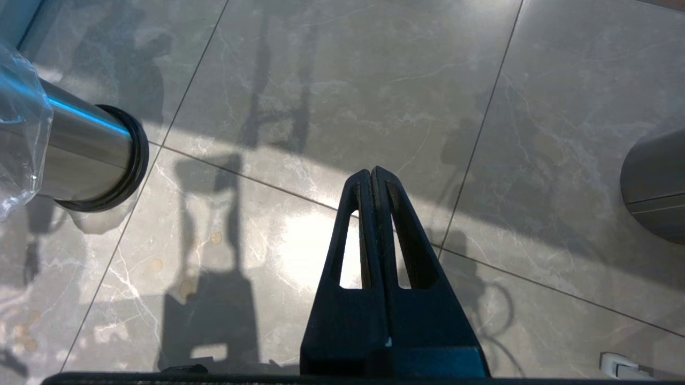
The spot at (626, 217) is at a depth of 0.639 meters.
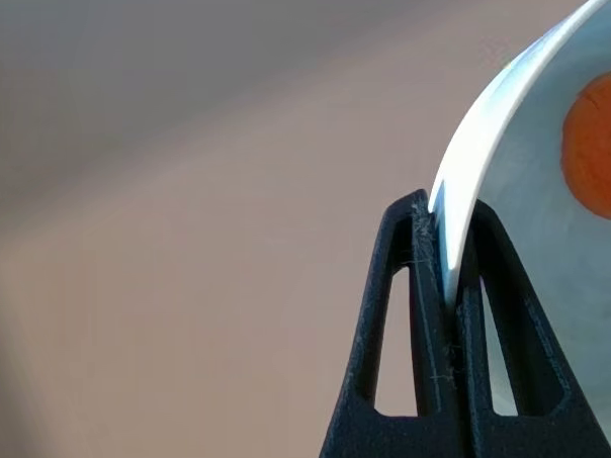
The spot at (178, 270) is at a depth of 0.282 meters.
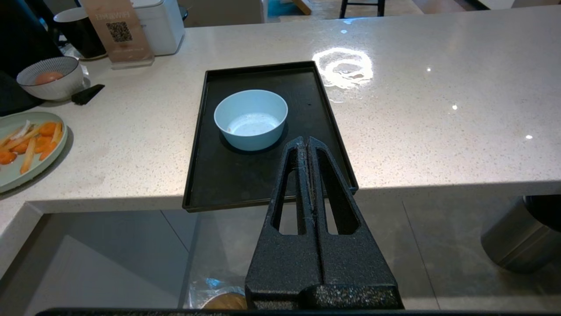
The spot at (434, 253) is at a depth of 1.201 meters.
